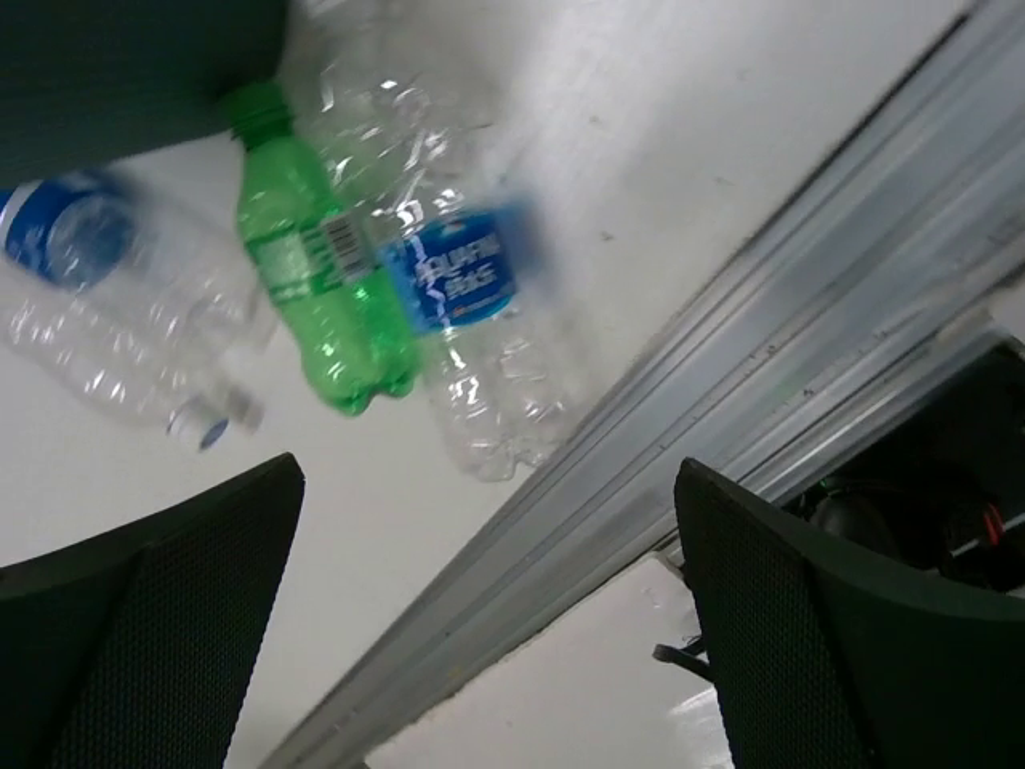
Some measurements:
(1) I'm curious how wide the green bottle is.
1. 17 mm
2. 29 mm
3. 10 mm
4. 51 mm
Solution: 4
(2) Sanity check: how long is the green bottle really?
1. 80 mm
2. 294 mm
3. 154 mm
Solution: 3
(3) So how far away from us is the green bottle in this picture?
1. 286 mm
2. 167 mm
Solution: 1
